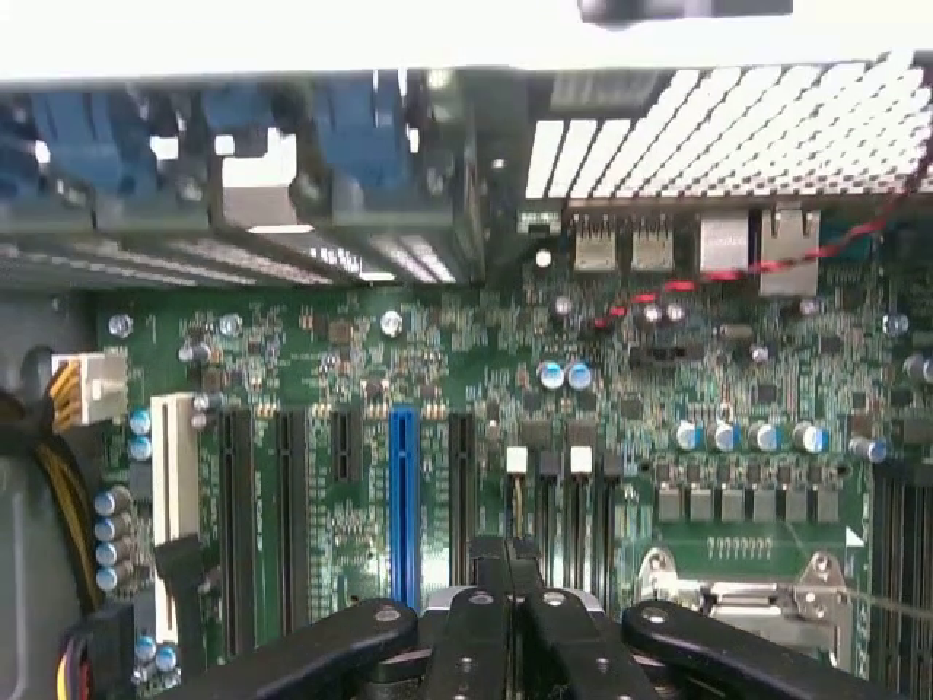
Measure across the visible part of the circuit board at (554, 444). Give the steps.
Real span ~ 24.4 cm
Opposite edges: (200, 475), (892, 415)
Span in pixels = sqrt((892 - 200)**2 + (475 - 415)**2) = 695 px
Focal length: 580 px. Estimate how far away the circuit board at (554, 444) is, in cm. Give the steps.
Distance = focal length * real span / span in pixels = 580 * 24.4 / 695 = 20.4 cm
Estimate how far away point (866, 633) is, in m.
0.196
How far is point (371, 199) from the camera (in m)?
0.092
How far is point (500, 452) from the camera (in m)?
0.201
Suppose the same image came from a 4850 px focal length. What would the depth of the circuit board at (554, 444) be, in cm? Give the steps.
Distance = focal length * real span / span in pixels = 4850 * 24.4 / 695 = 170.3 cm
